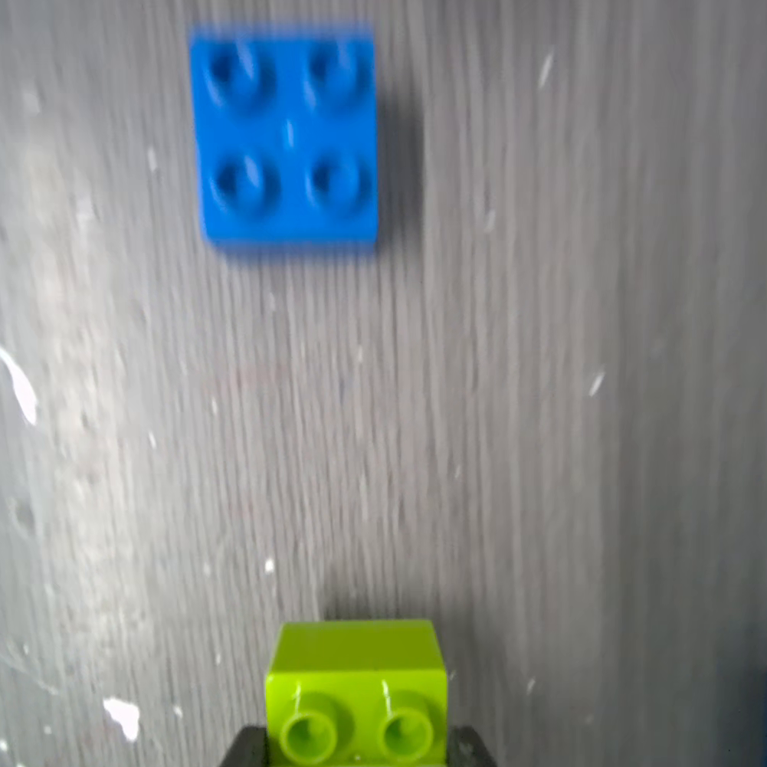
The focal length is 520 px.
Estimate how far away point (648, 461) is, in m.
0.117
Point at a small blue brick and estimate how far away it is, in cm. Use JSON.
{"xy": [283, 93], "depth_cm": 8.7}
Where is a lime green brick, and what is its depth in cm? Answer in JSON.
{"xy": [359, 680], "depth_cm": 8.8}
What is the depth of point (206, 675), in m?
0.121
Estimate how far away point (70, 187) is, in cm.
10.7
